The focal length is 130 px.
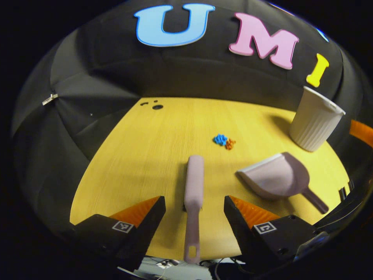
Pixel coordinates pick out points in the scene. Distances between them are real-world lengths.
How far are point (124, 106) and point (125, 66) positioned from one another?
270 mm

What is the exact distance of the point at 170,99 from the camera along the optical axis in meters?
0.64

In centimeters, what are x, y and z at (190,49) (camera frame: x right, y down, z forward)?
(0.8, -42.7, 38.7)

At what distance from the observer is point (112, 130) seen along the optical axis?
0.43 metres

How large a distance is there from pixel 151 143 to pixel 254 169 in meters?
0.31

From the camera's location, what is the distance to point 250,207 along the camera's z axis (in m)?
0.10

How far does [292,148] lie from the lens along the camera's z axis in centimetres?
35.3

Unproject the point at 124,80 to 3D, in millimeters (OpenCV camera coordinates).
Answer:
(-325, -344, 516)

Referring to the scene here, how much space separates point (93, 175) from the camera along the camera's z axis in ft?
0.89

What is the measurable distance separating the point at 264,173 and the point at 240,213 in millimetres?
242

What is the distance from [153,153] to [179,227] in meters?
0.23

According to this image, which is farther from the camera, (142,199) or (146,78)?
(146,78)

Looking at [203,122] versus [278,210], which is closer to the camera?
[278,210]

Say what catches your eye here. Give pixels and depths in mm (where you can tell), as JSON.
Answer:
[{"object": "garbage bin", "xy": [316, 120]}, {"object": "small broom", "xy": [193, 194]}, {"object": "trash", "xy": [224, 141], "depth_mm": 366}, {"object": "dustpan", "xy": [275, 176], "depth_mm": 265}, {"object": "counter", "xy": [146, 155], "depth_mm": 337}]

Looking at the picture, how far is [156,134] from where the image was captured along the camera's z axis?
0.41 metres

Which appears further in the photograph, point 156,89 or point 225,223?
point 156,89

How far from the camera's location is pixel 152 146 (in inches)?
14.50

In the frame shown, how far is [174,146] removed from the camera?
368 millimetres
